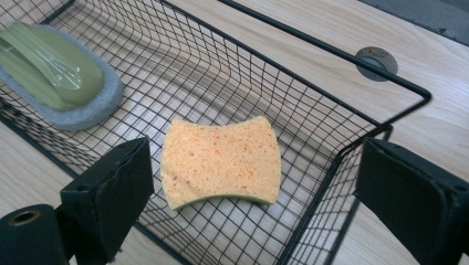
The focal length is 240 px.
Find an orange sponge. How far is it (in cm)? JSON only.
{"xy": [221, 160], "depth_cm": 19.9}
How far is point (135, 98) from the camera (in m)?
0.252
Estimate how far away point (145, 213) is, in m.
0.209
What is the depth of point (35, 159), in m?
0.230
